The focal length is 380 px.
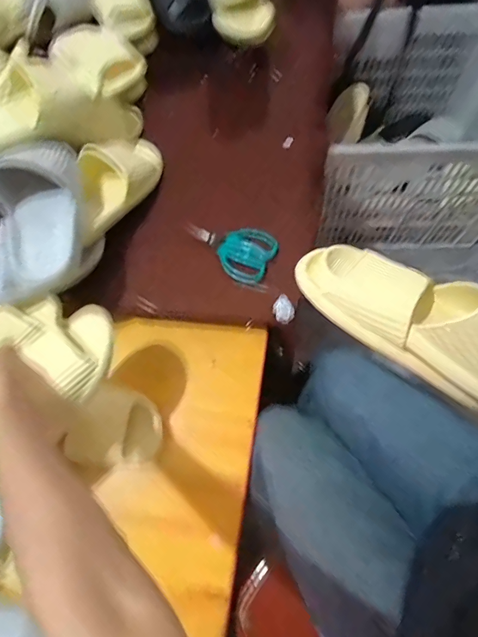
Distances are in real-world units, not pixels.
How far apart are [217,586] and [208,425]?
20.4cm

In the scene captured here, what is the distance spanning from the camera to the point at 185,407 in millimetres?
576

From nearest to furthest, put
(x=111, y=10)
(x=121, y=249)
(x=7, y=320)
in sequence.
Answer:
(x=7, y=320)
(x=121, y=249)
(x=111, y=10)

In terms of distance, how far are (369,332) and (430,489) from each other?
0.23m

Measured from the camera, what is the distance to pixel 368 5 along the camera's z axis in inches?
38.84

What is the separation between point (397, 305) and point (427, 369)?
7.3 cm

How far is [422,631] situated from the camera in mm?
382

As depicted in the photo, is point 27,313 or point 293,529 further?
point 27,313

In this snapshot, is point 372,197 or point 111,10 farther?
point 372,197

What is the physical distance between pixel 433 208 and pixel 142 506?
101.2cm

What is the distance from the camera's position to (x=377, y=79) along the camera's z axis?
1.17 m

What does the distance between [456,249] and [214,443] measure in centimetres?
102.4

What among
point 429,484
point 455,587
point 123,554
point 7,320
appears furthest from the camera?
point 7,320

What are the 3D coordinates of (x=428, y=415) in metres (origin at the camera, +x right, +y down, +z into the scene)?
(0.246, 0.126, 0.494)

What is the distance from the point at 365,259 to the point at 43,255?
415 millimetres

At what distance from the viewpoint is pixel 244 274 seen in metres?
0.59

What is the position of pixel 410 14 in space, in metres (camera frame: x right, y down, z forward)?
(0.447, -0.794, 0.994)

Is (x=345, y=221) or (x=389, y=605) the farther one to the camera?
(x=345, y=221)

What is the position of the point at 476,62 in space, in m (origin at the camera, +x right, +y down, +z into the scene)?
(0.661, -0.711, 1.060)

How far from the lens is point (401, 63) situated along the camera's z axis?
1108 mm

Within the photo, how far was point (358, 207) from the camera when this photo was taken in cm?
105.6

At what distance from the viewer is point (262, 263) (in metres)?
0.60

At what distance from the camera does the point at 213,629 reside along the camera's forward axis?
1.565ft
